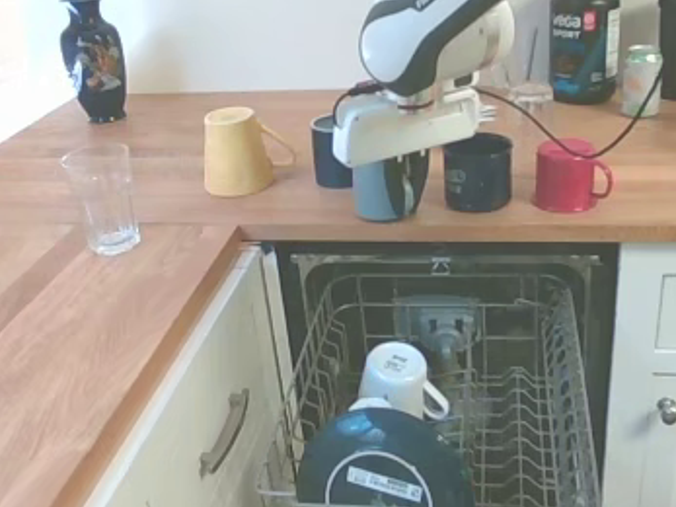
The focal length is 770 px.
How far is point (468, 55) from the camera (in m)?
0.803
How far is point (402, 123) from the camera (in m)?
0.959
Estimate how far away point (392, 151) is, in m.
0.966
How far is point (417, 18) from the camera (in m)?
0.743
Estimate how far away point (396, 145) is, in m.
0.965
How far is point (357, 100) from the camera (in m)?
0.927
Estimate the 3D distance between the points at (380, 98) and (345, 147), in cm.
7.5
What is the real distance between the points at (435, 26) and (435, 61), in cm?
4.3
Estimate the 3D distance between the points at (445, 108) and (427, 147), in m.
0.056
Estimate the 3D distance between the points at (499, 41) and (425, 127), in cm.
18.4
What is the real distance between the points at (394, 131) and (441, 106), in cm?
7.2
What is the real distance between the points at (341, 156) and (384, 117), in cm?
7.0
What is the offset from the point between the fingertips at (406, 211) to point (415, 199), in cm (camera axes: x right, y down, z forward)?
1.2, -1.6, -1.5
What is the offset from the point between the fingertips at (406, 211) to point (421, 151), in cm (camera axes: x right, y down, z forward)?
1.8, -8.0, -4.5
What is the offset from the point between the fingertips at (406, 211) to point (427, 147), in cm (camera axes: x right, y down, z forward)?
2.5, -8.5, -4.3
